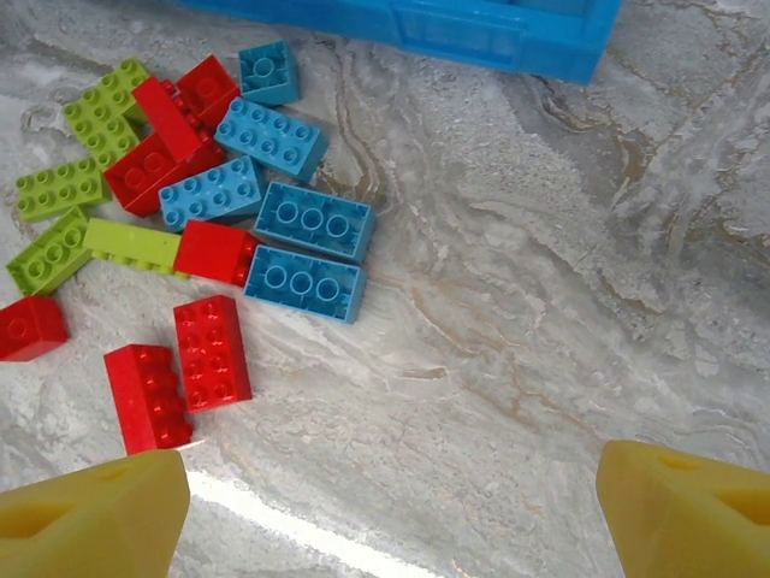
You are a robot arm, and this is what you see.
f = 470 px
[request] What lateral offset do the fingertips have to make up to be aligned with the light blue brick at [325, 288]?
[reply] Should be 3.5 cm to the left.
[request] Compute the lateral displacement of the lime green lego at [57, 253] from the center of the fingertips.
[reply] Around 22.2 cm to the left.
[request] How far sideways must you move the gripper to be aligned with the red lego at [214, 373]?
[reply] Something like 10.0 cm to the left.
[request] The red lego at [214, 373]: how far in front of the fingers, along the direction the hand points?
[reply] Estimated 15.5 cm.
[request] What's the forward offset of the light blue brick at [325, 288] from the fingertips along the tool axis?
[reply] 17.4 cm.
